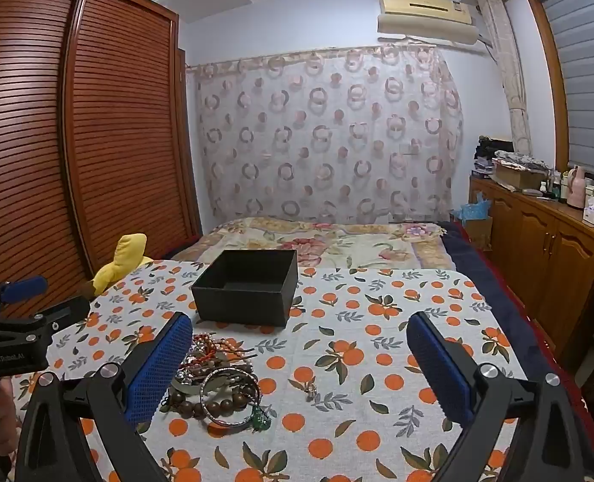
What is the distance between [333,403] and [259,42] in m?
2.549

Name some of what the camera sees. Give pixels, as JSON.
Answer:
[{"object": "box", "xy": [246, 287]}]

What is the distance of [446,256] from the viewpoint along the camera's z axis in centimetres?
105.8

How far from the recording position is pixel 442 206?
200.9 cm

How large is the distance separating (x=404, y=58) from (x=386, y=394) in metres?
2.340

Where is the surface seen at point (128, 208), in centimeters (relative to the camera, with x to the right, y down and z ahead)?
(-73.6, -14.3, 97.4)

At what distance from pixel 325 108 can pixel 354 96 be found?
26.2 centimetres

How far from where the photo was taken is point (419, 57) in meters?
1.616

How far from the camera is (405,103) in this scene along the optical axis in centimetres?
180.3

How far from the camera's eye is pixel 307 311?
0.368 m

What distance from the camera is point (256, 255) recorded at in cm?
43.8

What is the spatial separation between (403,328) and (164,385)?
304 mm

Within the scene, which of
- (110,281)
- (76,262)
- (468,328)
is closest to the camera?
(468,328)

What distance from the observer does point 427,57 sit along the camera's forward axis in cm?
159.6

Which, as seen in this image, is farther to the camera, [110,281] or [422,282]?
[110,281]

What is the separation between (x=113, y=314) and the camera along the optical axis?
36.3cm

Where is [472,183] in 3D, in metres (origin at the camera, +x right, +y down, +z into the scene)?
(1.512, -0.501, 1.861)

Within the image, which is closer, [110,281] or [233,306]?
[233,306]
